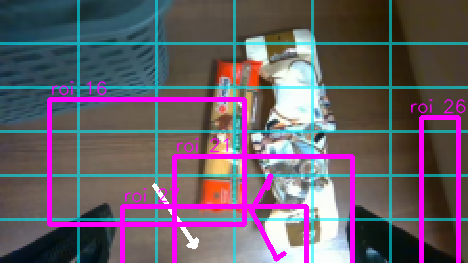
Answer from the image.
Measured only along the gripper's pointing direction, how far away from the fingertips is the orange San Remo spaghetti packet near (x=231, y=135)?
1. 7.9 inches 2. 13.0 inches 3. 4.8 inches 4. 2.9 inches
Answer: 2
